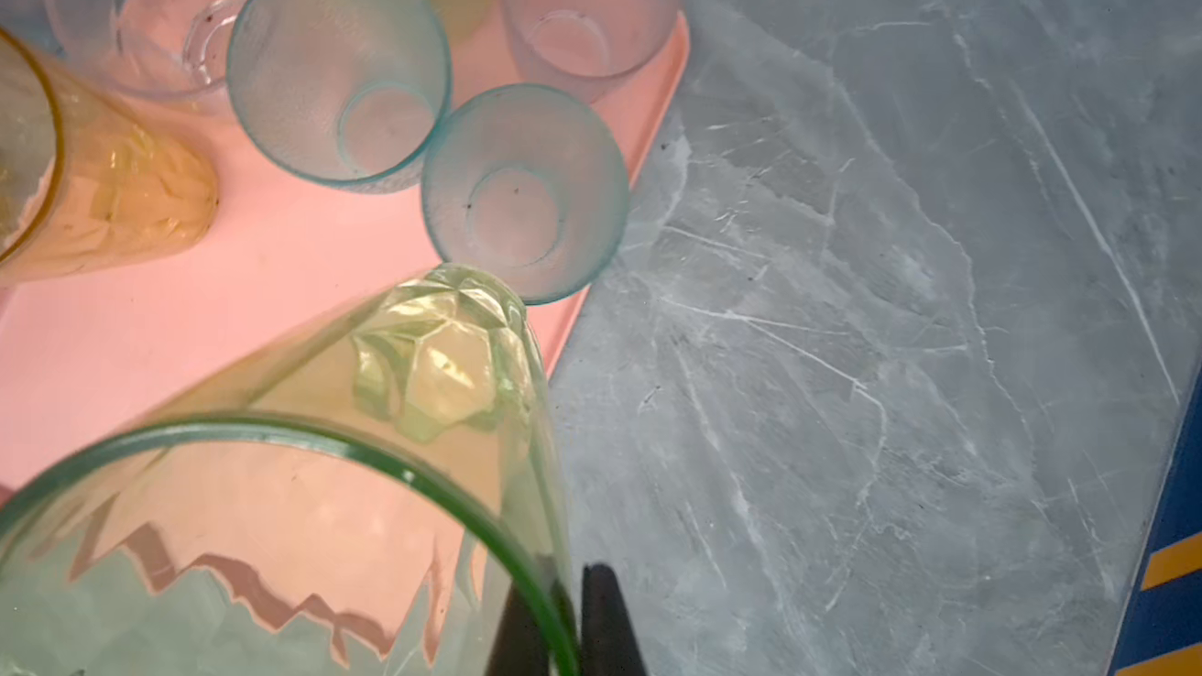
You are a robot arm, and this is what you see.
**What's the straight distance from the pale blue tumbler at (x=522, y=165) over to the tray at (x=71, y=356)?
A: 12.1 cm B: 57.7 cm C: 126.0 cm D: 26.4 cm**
D

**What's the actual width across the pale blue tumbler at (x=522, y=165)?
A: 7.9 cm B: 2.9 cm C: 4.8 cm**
A

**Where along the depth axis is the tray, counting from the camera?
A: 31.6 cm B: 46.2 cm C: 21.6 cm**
A

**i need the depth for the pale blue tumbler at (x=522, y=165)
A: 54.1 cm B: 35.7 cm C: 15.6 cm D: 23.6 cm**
D

